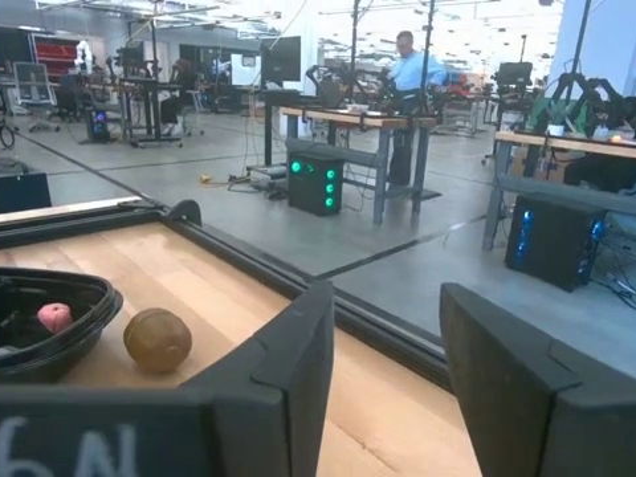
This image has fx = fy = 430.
Q1. From where the camera sits, does the spot at pixel [586, 371] lie nearer than the spot at pixel [252, 47]? Answer yes or no.
A1. yes

Q2. Is the spot at pixel [74, 82] at less than 10 meters from the camera? Answer yes or no.
A2. yes

Q3. Length of the straight line joining the spot at pixel [28, 23] and the spot at pixel [412, 361]? A rough figure will do.
A3. 5.9 meters

Q4. How far off is the spot at pixel [221, 31] from whoever took this picture? A rough figure will do.
A4. 5.0 meters

Q5. distance from camera to the spot at pixel [286, 233]? A rough figure will do.
A5. 3.1 meters

Q6. Is the camera more than 0.18 meters away from the spot at pixel [412, 361]? Answer yes or no.
A6. yes

